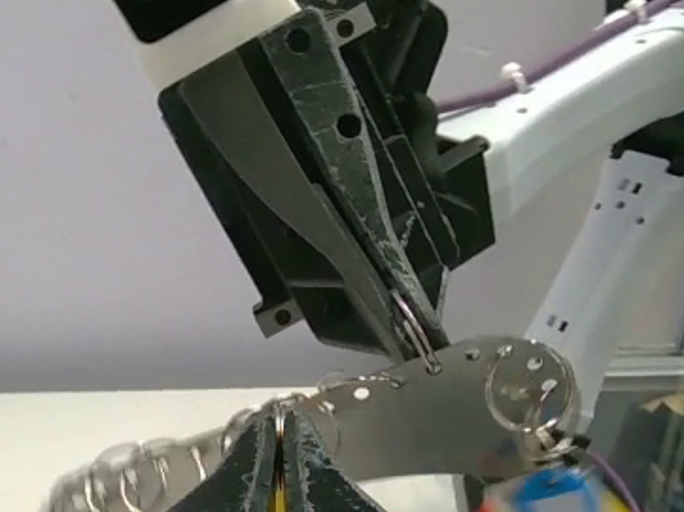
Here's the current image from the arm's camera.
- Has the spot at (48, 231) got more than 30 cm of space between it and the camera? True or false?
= True
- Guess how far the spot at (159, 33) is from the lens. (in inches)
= 10.0
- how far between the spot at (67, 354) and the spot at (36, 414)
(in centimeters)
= 10.0
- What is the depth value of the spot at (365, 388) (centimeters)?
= 19.5
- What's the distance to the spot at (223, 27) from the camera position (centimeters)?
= 25.6
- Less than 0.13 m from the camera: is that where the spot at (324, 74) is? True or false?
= False
